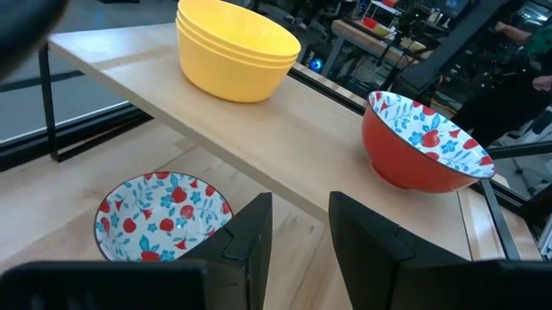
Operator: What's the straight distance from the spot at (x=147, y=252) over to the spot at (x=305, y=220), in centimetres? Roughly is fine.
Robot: Just about 21 cm.
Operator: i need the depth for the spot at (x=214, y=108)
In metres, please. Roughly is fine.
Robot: It's 0.25 m away.
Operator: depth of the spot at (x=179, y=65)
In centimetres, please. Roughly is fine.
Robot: I'd estimate 29 cm.
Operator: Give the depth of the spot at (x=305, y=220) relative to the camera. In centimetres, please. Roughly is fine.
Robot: 39 cm, roughly.
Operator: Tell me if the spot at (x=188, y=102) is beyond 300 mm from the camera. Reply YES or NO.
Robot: NO.
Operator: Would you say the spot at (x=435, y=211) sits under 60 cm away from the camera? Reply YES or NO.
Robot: YES.
